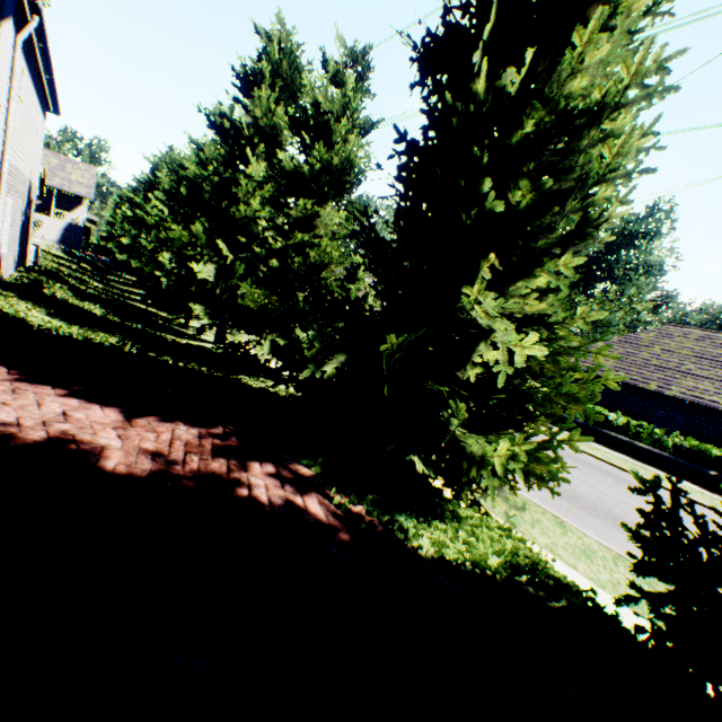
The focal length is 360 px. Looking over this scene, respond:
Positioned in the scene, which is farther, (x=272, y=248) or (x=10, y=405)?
(x=272, y=248)

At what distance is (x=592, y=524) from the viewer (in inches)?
363

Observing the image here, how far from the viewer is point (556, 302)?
4719mm

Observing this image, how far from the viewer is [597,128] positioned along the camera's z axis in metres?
4.42

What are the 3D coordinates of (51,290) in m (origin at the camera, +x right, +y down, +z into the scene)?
(-10.15, -2.31, 11.84)

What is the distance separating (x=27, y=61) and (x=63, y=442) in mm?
12995

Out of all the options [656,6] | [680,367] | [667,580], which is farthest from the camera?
[680,367]

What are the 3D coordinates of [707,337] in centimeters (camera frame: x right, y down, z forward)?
(2087, -139, 2172)

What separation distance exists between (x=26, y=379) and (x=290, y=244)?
6132 millimetres

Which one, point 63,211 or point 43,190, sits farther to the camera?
point 63,211

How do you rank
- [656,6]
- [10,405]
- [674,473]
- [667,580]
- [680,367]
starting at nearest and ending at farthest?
[667,580], [10,405], [656,6], [674,473], [680,367]

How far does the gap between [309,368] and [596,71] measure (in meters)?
5.40

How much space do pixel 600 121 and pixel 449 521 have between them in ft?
17.4

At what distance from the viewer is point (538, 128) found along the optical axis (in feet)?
14.0

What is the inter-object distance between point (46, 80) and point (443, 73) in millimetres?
14557

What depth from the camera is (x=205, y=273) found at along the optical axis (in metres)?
12.5

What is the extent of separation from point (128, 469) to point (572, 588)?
16.4 ft

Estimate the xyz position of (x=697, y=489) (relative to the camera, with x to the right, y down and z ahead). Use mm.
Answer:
(14109, 5365, 15125)

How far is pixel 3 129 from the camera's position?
860cm

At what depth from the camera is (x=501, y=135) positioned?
4.54 meters

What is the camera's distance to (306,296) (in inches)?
234

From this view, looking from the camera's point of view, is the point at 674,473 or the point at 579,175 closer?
the point at 579,175

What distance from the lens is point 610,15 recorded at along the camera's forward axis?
4.57 metres
